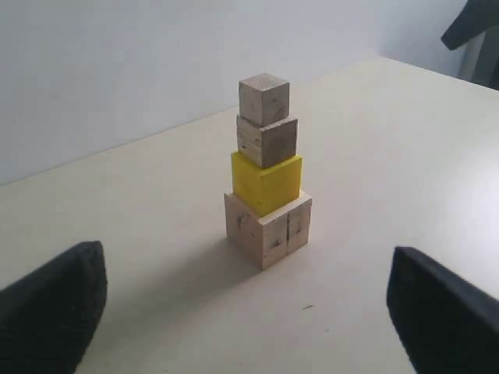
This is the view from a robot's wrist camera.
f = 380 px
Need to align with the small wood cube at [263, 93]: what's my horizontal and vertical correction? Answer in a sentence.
To aim the arm at the small wood cube at [263, 93], jog it 1.4 cm to the right and 0.9 cm up.
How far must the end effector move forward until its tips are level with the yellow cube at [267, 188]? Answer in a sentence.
The gripper's remaining advance to be level with the yellow cube at [267, 188] is 29.2 cm.
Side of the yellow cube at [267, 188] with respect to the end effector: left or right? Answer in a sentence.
Relative to my fingers, the yellow cube at [267, 188] is on my right.
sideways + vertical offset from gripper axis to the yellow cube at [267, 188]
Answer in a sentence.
The sideways and vertical offset from the gripper's axis to the yellow cube at [267, 188] is 2.1 cm to the right and 9.8 cm down.
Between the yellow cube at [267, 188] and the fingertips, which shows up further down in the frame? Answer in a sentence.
The fingertips are further down in the frame.
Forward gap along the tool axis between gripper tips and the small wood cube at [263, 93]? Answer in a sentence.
The small wood cube at [263, 93] lies ahead of the gripper tips, along the gripper axis, by 28.5 cm.
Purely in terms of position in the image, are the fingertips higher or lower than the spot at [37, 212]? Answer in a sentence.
The fingertips are lower in the image.
